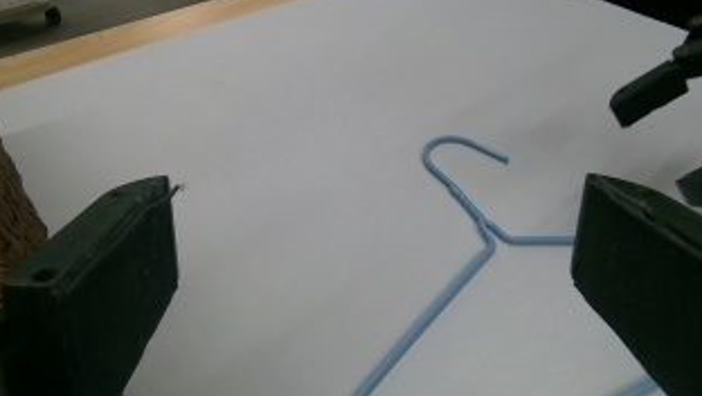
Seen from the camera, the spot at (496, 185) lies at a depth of 13.3 inches.
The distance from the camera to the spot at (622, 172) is 14.0 inches.
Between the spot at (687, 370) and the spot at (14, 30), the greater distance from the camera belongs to the spot at (14, 30).
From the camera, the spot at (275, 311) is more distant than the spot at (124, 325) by 7.3 inches.
